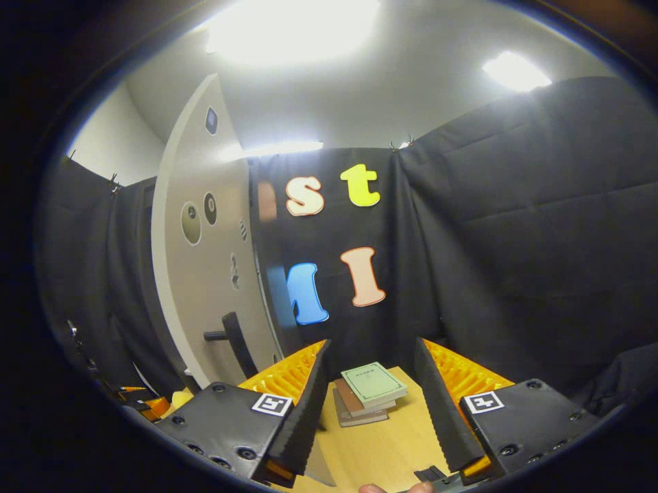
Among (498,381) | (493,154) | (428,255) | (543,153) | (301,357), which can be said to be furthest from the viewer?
(428,255)

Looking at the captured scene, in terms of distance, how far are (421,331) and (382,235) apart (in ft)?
1.898

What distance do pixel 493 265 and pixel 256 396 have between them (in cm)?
83.8

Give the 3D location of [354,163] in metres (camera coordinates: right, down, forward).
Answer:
(0.132, -0.547, 1.191)

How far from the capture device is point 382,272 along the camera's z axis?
1036mm

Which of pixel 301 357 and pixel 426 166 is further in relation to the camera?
pixel 426 166

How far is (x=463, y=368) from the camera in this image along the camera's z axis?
0.083 m

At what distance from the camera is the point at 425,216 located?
950mm

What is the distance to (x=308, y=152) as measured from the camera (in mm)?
1154

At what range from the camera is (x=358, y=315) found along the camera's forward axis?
0.974 meters

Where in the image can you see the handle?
[238, 350]

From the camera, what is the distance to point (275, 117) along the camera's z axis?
1.153 metres

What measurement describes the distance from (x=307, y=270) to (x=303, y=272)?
0.67 inches

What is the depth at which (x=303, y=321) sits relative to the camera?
2.994 feet

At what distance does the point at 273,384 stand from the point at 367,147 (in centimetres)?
145.6

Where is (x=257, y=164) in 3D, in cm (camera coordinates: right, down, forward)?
(-19.7, -24.0, 52.0)

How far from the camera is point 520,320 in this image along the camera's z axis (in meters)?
0.499

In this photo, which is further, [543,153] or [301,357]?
[543,153]
